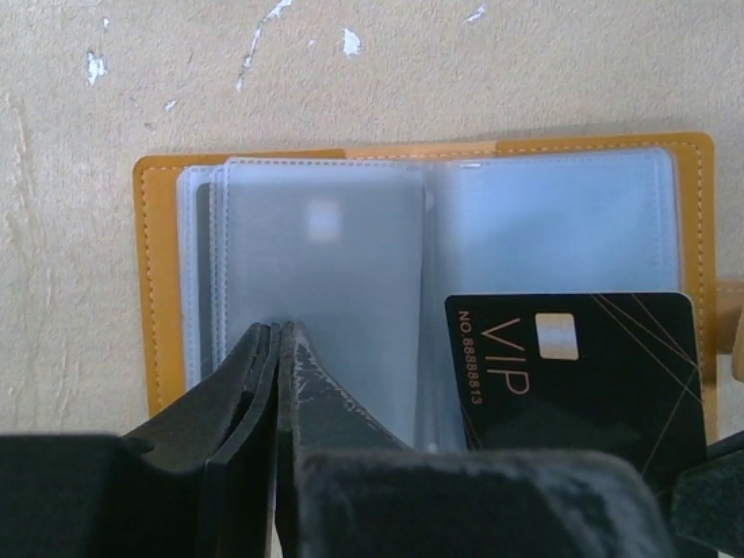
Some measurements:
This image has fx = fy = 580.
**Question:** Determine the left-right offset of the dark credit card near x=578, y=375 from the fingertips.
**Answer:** 6.8 centimeters to the right

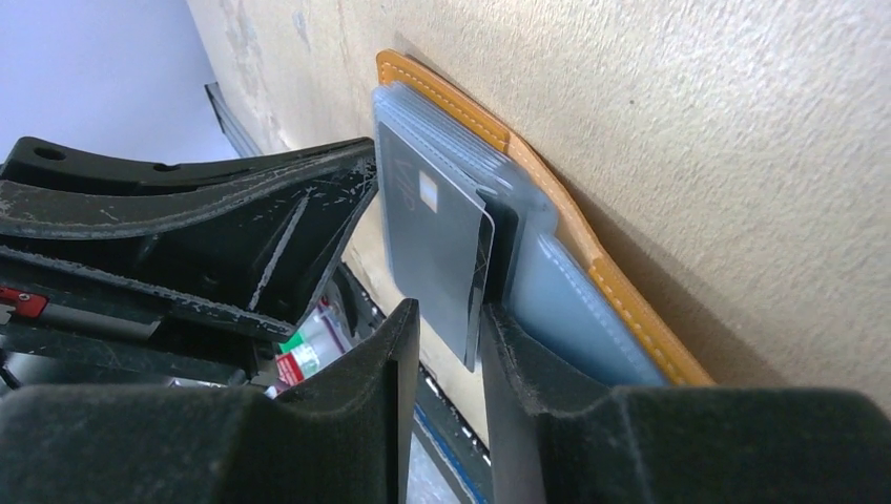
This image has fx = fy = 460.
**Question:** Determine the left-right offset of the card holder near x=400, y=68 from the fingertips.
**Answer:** 1.5 centimeters to the left

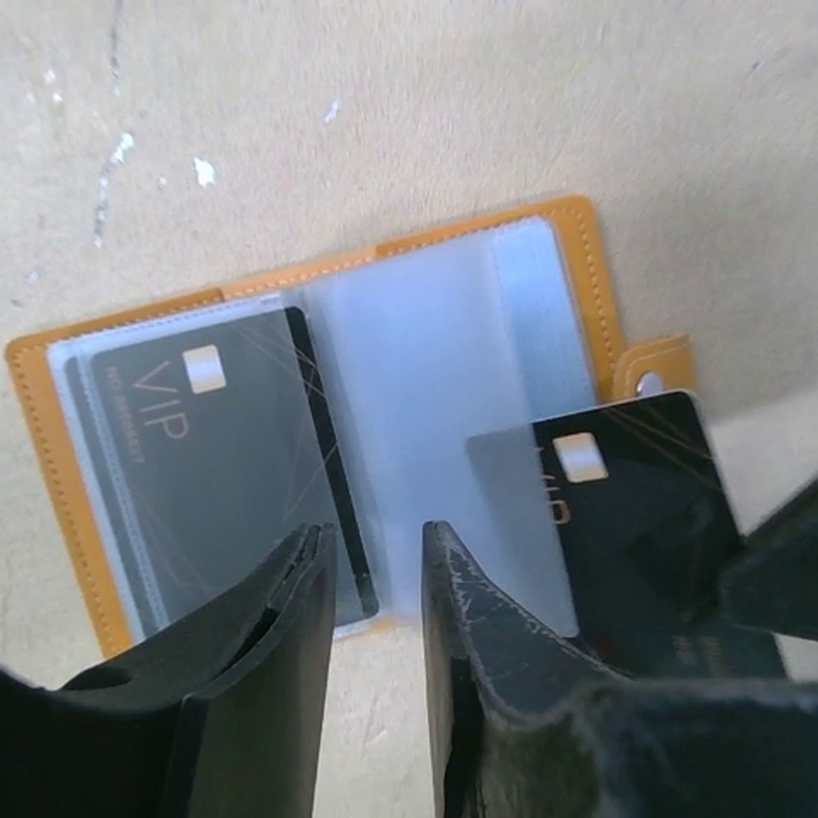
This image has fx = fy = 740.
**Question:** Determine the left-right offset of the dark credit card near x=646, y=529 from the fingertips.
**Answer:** 5.6 centimeters to the right

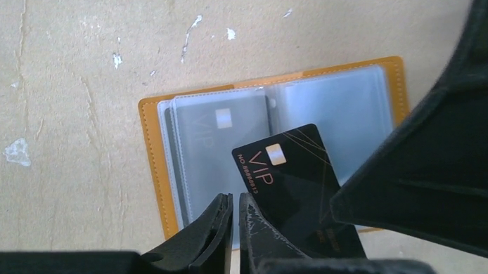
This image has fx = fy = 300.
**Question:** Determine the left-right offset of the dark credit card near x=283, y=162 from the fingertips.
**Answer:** 2.4 centimeters to the right

